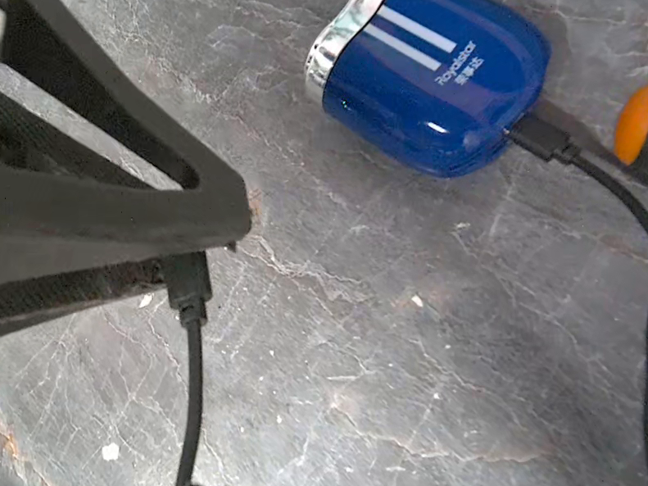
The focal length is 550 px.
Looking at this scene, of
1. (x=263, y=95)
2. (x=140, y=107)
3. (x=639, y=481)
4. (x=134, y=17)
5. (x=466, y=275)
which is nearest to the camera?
(x=140, y=107)

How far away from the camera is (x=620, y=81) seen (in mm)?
209

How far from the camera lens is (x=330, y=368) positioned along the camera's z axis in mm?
204

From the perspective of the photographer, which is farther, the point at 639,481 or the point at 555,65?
the point at 555,65

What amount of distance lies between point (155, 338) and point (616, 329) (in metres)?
0.15

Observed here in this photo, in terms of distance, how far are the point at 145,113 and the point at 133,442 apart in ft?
0.51

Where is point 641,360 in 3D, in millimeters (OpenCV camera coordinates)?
(85, 31, 188)

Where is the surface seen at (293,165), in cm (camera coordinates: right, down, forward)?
(-1.4, -2.9, 22.7)

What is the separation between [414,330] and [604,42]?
0.11 m

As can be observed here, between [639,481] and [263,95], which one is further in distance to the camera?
[263,95]

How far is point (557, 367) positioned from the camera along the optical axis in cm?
19.2

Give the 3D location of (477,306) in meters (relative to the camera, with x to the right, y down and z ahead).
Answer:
(0.046, 0.019, 0.200)

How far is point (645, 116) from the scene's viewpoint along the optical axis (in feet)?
0.58

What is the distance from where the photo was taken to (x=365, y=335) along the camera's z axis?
0.672ft

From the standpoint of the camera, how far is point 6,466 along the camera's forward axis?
221mm

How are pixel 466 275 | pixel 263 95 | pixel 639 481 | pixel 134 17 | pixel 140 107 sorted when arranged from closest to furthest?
pixel 140 107
pixel 639 481
pixel 466 275
pixel 263 95
pixel 134 17

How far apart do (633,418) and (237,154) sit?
0.15 metres

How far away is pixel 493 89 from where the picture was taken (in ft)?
0.61

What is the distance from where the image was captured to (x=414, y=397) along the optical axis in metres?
0.20

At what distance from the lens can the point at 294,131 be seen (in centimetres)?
23.1

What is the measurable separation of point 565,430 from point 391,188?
87 mm

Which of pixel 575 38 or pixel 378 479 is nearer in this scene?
pixel 378 479

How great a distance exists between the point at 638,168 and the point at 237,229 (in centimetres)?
12.6
